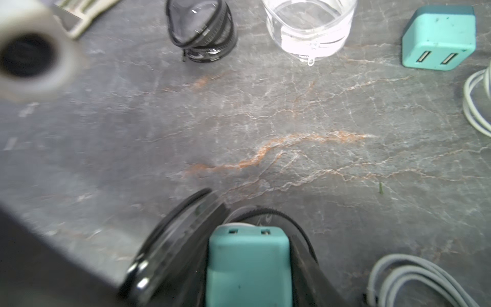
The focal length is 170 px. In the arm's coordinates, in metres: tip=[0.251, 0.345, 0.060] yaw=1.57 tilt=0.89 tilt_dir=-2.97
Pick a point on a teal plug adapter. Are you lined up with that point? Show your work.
Teal plug adapter: at (248, 265)
Going straight down, the gripper lands at: (247, 247)
Offset right in the picture: about 0.004 m
Offset up in the picture: about -0.006 m
Picture right, in the arm's axes = (cos(yaw), sin(yaw)) = (cos(1.57), sin(1.57)) = (0.001, 1.000)
Picture up, in the arm's axes = (-sin(yaw), cos(yaw)) = (-1.000, 0.001)
Move = offset right * picture right + offset up * picture up = 0.004 * (0.001, 1.000) + (-0.006) * (-1.000, 0.001) = (0.006, 0.004) m
New position = tip + move = (0.251, 0.345) + (0.006, 0.004) = (0.257, 0.349) m
Distance to move = sqrt(0.006^2 + 0.004^2) = 0.007 m
Lined up (within 0.02 m)? 0.007 < 0.02, so yes
